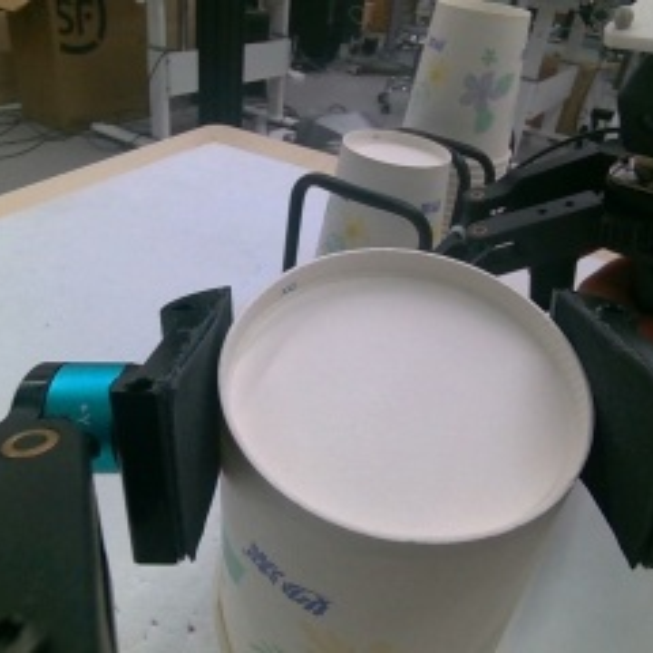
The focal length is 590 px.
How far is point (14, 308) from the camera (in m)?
0.366
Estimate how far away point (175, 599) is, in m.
0.228
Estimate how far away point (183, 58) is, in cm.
209.4
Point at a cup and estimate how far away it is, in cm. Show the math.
Location: (466, 80)
Endpoints: (419, 60), (519, 85)
Apparent span = sqrt((519 - 419)^2 + (85 - 60)^2) = 103 px
Actual span: about 5.8 cm
Distance = focal length * actual span / apparent span = 590 * 5.8 / 103 = 33.2 cm
